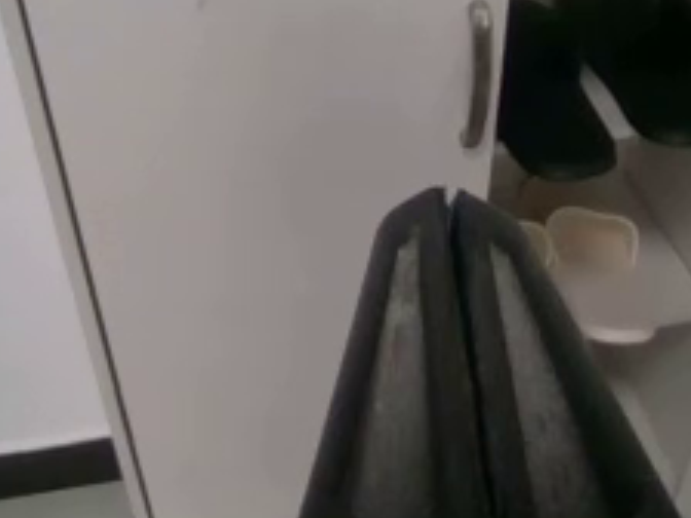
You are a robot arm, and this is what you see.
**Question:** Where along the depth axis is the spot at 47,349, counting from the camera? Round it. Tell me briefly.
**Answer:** Along the camera's viewing axis, the spot at 47,349 is 96 cm out.

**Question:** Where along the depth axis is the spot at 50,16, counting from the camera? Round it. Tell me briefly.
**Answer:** Along the camera's viewing axis, the spot at 50,16 is 45 cm out.

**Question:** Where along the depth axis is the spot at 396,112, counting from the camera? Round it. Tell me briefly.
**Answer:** Along the camera's viewing axis, the spot at 396,112 is 54 cm out.

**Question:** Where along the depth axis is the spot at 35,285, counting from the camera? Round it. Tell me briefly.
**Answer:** Along the camera's viewing axis, the spot at 35,285 is 91 cm out.

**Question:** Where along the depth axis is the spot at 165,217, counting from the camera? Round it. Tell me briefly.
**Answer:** Along the camera's viewing axis, the spot at 165,217 is 54 cm out.

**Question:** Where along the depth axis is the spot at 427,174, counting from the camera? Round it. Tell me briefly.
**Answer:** Along the camera's viewing axis, the spot at 427,174 is 57 cm out.

